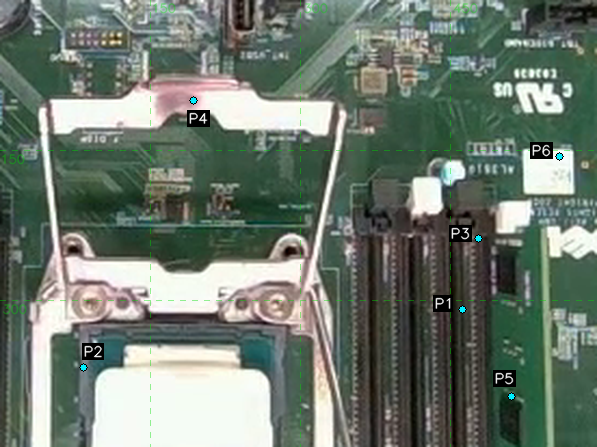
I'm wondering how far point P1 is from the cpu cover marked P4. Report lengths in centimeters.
Just about 10 cm.
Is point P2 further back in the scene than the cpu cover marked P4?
Yes.
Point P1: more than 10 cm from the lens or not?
Yes.
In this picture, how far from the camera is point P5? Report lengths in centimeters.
Looks like 21 cm.
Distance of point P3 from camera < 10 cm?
No.
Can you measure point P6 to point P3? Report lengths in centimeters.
Approximately 3 cm.
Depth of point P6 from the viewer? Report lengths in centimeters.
It's 23 cm away.
